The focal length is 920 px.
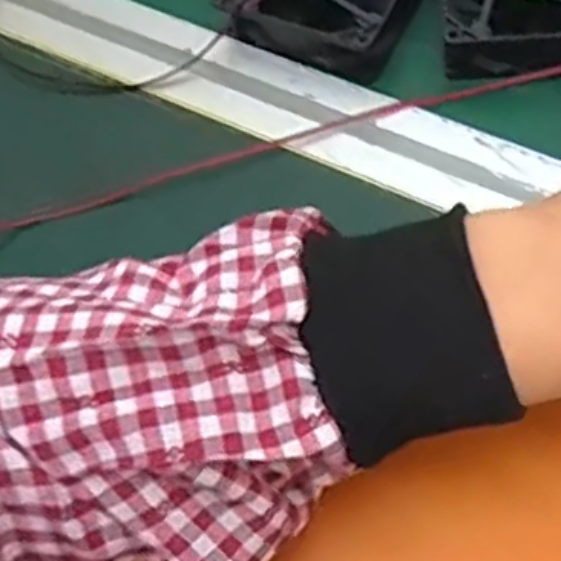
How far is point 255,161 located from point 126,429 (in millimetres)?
183

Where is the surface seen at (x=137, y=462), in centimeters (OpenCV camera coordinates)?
(-3.4, 4.4, 23.3)

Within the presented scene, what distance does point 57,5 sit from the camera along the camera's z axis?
502 mm

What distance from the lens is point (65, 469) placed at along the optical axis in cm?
24.0

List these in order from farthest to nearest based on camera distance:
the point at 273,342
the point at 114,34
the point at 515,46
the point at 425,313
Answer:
the point at 114,34 > the point at 515,46 > the point at 425,313 > the point at 273,342

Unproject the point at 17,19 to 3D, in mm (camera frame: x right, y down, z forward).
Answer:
(-134, -135, 484)

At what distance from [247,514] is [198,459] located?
3.0cm

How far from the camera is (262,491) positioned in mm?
251

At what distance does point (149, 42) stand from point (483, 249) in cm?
38.5

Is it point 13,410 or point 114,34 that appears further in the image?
point 114,34

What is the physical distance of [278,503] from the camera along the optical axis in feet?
0.84

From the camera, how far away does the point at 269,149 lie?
38.6cm

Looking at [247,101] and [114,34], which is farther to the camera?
[114,34]

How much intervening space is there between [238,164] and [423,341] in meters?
0.12

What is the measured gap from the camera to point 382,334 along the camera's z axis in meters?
0.31

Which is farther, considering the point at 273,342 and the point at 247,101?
the point at 247,101

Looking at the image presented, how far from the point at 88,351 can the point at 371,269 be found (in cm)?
9.8

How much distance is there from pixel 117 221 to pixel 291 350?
0.587 ft

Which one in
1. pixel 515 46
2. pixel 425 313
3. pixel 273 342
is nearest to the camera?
pixel 273 342

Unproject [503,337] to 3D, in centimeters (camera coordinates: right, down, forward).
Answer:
(5.8, 1.5, 23.3)

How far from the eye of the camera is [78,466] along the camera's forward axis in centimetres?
23.9

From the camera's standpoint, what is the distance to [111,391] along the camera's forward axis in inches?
9.41

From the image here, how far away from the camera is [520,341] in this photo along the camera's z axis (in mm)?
232
